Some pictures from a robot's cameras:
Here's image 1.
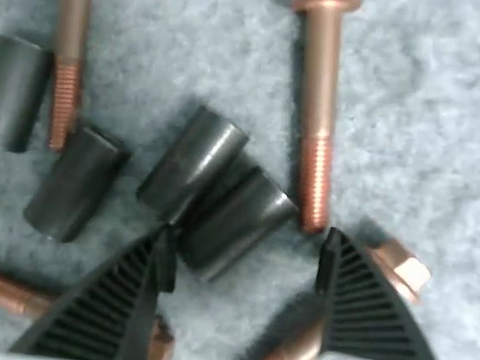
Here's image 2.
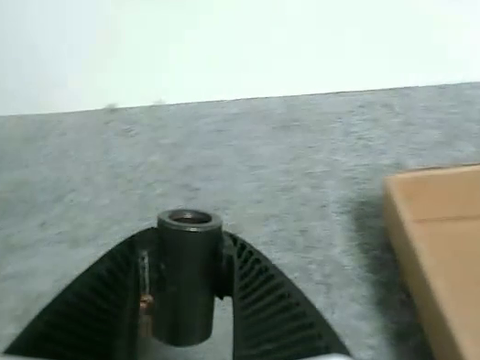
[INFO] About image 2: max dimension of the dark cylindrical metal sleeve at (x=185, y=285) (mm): 39
